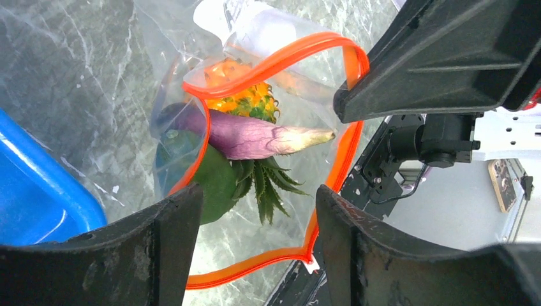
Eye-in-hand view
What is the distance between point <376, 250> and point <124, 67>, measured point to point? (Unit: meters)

0.349 m

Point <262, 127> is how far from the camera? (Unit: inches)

7.9 in

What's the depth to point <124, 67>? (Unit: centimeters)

32.4 cm

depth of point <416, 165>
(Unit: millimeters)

521 mm

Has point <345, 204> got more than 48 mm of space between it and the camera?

yes

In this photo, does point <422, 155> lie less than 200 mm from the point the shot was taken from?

no

